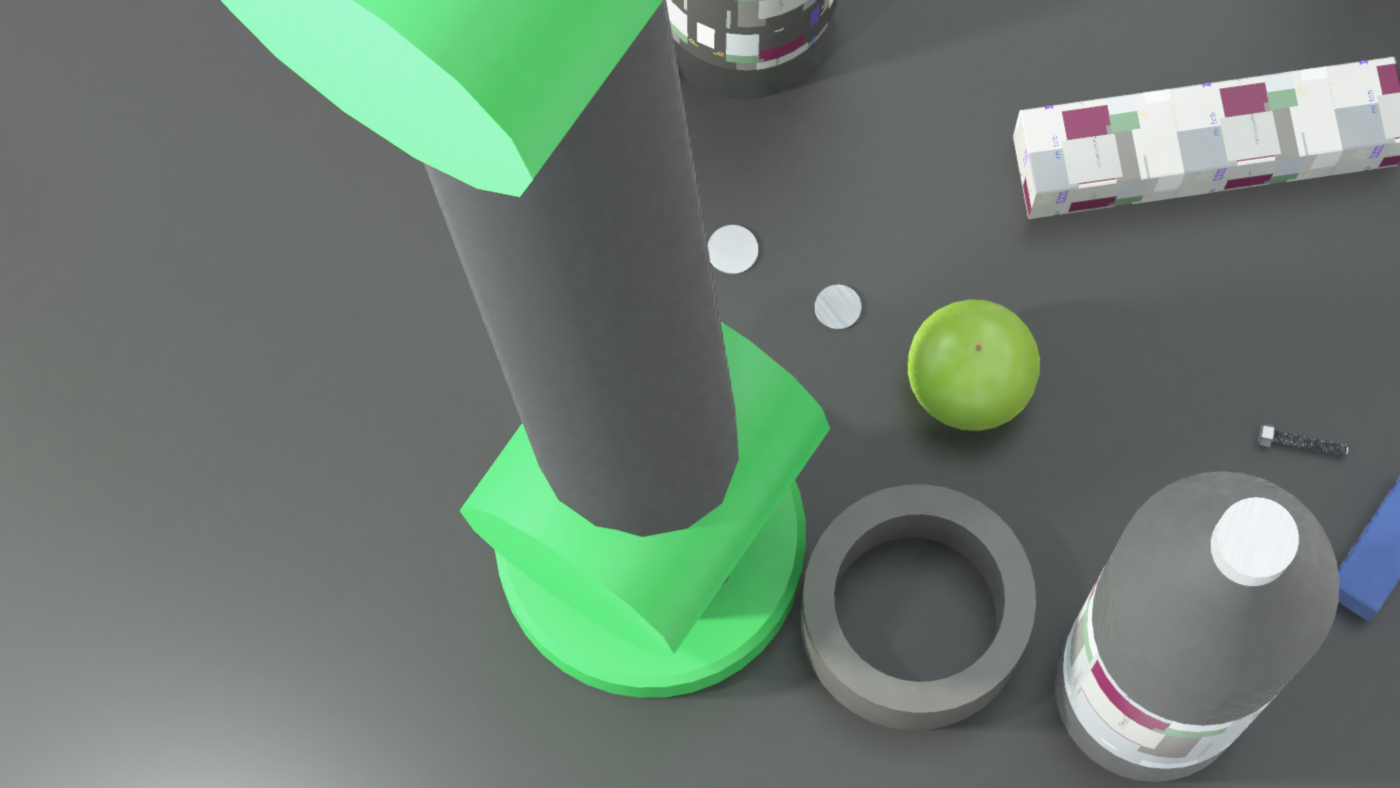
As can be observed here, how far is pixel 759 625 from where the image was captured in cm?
152.8

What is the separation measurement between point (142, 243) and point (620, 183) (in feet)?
2.12

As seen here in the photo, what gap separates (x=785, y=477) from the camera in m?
1.41

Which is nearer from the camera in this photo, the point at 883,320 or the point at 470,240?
the point at 470,240

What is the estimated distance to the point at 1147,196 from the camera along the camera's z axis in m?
1.61

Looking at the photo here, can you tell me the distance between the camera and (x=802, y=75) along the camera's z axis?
1625 mm

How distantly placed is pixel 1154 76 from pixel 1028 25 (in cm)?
6.5

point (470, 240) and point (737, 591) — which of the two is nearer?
point (470, 240)

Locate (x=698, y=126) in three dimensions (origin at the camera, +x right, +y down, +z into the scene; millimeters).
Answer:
(-1, -127, 1626)

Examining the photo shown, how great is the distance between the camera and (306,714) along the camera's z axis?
1.55 meters

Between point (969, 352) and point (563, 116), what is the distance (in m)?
0.68

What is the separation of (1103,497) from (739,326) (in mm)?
187

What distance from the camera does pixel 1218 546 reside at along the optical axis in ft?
4.12

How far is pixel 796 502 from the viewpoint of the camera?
1544 mm

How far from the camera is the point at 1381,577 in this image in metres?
1.55

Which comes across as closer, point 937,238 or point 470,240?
point 470,240

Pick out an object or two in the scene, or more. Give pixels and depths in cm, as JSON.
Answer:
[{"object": "coin", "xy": [838, 307], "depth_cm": 160.1}, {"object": "bolt", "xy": [1298, 441], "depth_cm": 157.9}]

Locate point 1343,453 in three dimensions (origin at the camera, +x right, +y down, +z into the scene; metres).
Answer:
(0.297, 0.027, 1.578)
